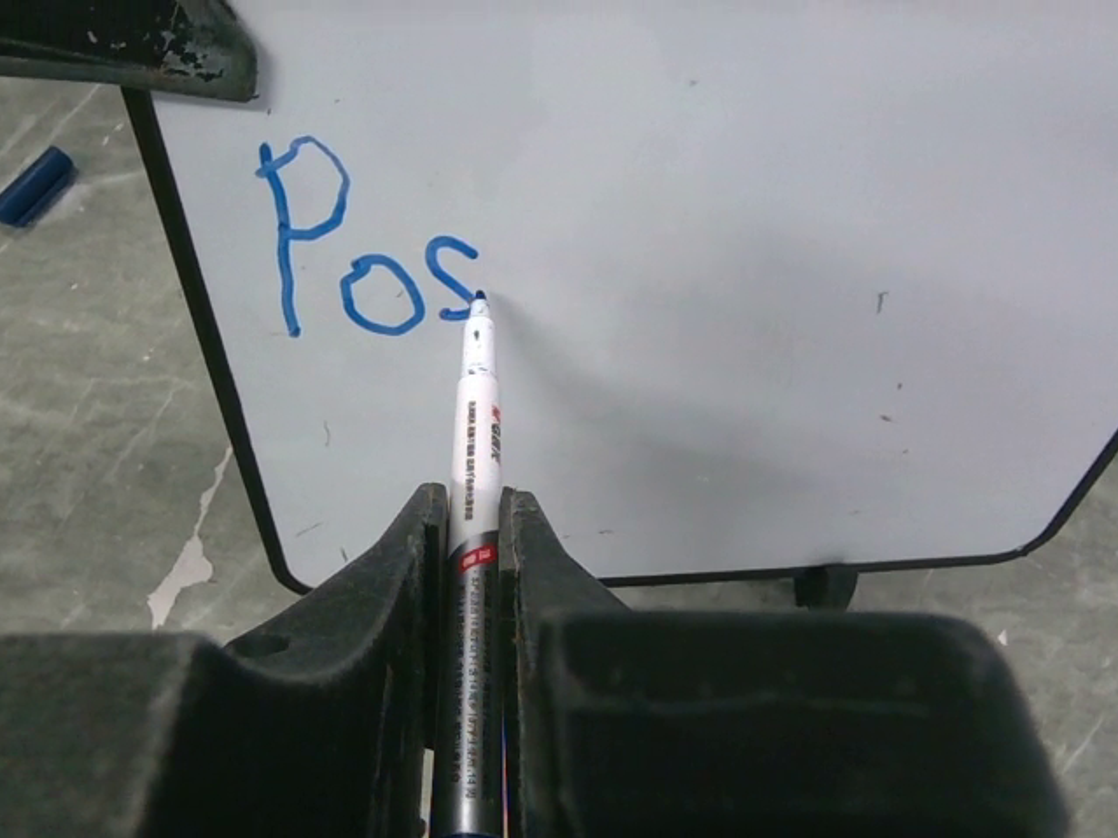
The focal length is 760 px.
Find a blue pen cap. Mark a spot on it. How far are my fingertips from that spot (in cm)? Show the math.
Where the fingertips would meet: at (481, 512), depth ≈ 14.9 cm
Blue pen cap: at (46, 179), depth ≈ 33.3 cm
Forward = object depth − fingertip depth = 33.3 − 14.9 = 18.4 cm
Right of the fingertips ≈ -20.0 cm
Down from the fingertips ≈ -12.4 cm
Distance = √(forward² + right² + down²) = √(18.4² + (-20.0)² + (-12.4)²) = 29.9 cm
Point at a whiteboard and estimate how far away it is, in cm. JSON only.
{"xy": [838, 228], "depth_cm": 20.3}
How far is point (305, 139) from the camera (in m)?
0.179
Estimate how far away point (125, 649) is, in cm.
3.5
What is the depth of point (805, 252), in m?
0.207
